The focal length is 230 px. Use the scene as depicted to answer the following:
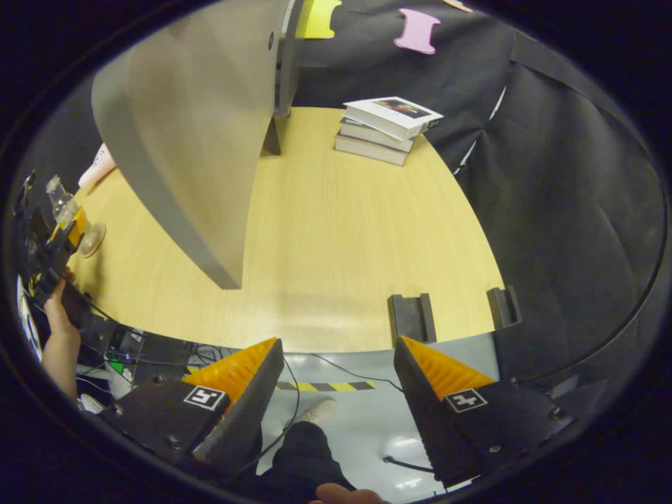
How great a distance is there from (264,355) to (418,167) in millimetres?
504

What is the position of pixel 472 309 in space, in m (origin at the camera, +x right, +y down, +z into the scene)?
(0.213, 0.101, 0.293)

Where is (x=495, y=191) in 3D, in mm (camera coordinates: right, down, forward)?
(683, -300, 756)

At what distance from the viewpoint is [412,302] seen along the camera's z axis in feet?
0.923

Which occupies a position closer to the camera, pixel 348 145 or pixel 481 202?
pixel 348 145

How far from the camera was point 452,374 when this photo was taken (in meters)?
0.085

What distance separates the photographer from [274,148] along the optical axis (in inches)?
16.20

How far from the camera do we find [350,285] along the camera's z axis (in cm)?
29.7

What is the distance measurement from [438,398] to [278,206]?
1.147 feet

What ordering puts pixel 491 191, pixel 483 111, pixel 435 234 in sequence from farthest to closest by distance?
pixel 491 191 > pixel 483 111 > pixel 435 234

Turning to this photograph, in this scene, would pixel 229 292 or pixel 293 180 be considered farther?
pixel 293 180

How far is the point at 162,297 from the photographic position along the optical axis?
24.8cm

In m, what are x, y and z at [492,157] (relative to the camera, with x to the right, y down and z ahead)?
(0.666, -0.464, 0.712)

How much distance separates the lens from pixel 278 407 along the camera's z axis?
81.7 centimetres

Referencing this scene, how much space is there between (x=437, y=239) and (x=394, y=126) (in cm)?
26.1

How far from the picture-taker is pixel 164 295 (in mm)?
250

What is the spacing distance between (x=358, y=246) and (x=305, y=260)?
80mm

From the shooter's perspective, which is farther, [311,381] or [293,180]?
[311,381]

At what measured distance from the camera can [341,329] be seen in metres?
0.265

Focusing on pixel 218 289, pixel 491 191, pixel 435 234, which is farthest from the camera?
pixel 491 191

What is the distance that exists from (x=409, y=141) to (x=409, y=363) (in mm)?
449

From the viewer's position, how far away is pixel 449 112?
2.101ft

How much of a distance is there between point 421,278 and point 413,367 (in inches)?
9.09
